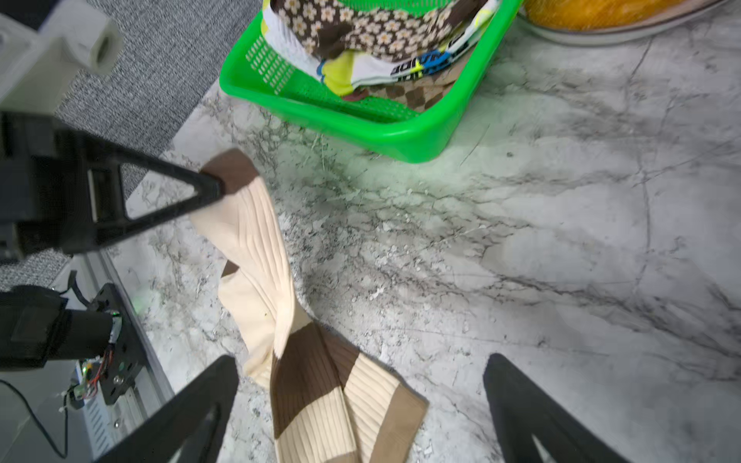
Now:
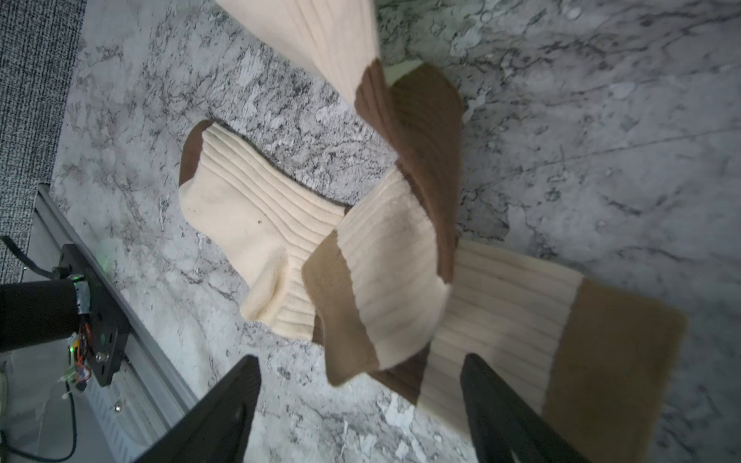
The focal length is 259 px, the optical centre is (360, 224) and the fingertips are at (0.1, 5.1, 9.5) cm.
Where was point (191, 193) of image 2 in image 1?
[227, 285]
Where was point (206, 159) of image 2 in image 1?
[244, 268]
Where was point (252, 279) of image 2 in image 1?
[252, 348]
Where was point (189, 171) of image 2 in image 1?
[230, 271]
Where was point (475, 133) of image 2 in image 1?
[377, 304]
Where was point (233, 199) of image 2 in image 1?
[254, 295]
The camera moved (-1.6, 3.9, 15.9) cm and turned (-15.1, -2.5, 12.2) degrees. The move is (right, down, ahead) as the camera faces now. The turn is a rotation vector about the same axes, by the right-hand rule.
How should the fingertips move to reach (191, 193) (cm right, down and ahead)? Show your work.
Same point in image 1: (227, 285)
Lens distortion: small
Corrected for the turn = (227, 285) rotated by (15.1, 2.5, -12.2) degrees = (254, 239)
Parallax in x = 254 - 191 = 63 px
Pixels from centre = 254 - 360 = -106 px
Depth = (focal length * move right - pixels from centre * move ahead) / parallax = (259 * (-1.6) - (-106) * 15.9) / 63 = (-414.4 - (-1685.4)) / 63 = 1271 / 63 = 20.2 cm
Right of the camera: about -13.2 cm
Down from the camera: about -2.2 cm
Offset = (right, down, depth) - fingertips = (-13.2, -2.2, 20.2) - (0.1, 5.1, 9.5) = (-13.3, -7.3, 10.7) cm
Between the fingers? no
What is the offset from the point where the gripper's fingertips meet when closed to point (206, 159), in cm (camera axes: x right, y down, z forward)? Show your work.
Same point in image 1: (244, 268)
Lens distortion: small, but non-square pixels can throw off triangulation
Depth: about 20.4 cm
Right of the camera: about -12.1 cm
Down from the camera: about -4.8 cm
Offset = (right, down, depth) - fingertips = (-12.1, -4.8, 20.4) - (0.1, 5.1, 9.5) = (-12.2, -9.9, 10.9) cm
Between the fingers? no
